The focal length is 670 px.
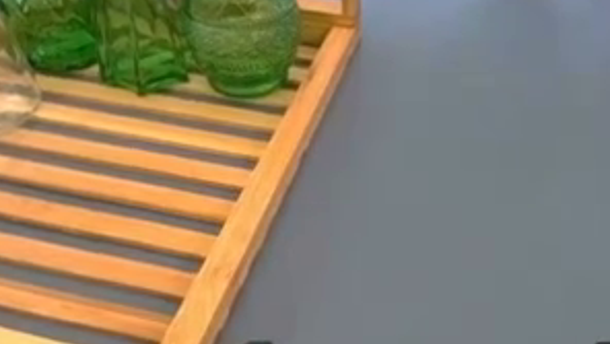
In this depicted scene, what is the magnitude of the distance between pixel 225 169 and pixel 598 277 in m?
0.214

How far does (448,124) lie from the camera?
42.3cm

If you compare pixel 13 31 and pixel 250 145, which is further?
pixel 13 31

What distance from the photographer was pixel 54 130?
1.407 ft

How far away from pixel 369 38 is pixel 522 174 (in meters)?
0.170

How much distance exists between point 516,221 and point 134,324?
0.205m

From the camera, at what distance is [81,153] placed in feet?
1.350

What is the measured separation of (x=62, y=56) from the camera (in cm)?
46.8

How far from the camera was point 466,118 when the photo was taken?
1.399 feet

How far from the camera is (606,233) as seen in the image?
13.72 inches

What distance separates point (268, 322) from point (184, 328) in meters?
0.043

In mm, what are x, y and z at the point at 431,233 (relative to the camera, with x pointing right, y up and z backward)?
(68, -33, -354)

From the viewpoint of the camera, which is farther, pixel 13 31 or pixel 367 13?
pixel 367 13

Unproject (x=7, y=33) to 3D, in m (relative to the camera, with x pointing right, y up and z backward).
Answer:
(-0.175, 0.080, -0.425)

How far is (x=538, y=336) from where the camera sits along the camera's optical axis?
0.302 metres

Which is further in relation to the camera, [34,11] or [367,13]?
[367,13]

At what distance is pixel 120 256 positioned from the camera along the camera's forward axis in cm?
35.1
